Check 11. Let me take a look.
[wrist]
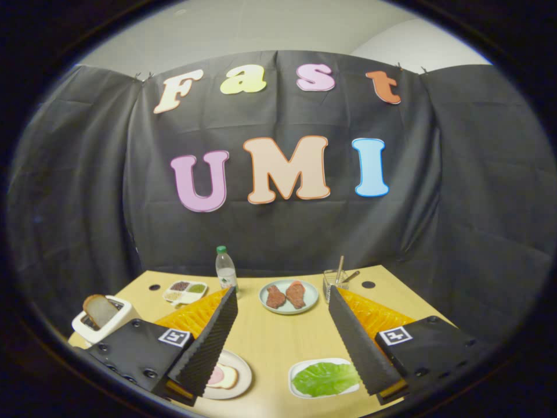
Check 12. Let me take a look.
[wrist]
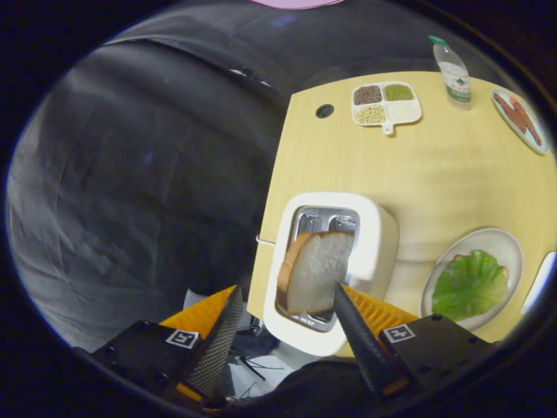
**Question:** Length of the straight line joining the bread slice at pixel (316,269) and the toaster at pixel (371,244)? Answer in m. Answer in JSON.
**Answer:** {"estimate_m": 0.054}

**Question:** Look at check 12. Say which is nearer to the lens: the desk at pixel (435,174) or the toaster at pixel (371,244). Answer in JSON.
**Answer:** {"estimate": "toaster"}

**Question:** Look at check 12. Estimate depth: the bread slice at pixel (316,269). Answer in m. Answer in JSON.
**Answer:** {"estimate_m": 0.142}

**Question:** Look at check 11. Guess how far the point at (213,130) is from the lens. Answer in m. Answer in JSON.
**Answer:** {"estimate_m": 0.783}

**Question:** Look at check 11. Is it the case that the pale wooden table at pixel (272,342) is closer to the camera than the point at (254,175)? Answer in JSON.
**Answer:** {"estimate": true}

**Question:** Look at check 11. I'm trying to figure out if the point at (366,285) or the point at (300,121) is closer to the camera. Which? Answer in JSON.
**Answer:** {"estimate": "point at (366,285)"}

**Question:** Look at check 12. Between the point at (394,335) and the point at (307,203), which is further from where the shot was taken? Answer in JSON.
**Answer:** {"estimate": "point at (307,203)"}

